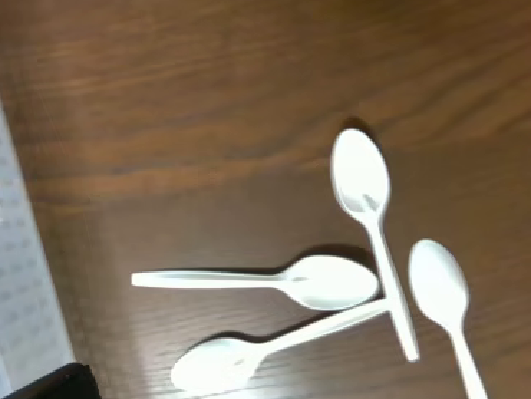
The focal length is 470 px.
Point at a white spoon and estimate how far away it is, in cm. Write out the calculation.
Pixel: (327, 282)
Opposite edges: (132, 282), (378, 282)
Apparent size = 378 - 132 = 246 px
Physical size: about 17.1 cm
Depth = focal length * physical size / apparent size = 470 * 17.1 / 246 = 32.7 cm
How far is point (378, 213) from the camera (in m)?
0.322
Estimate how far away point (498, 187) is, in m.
0.326
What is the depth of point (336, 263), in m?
0.321
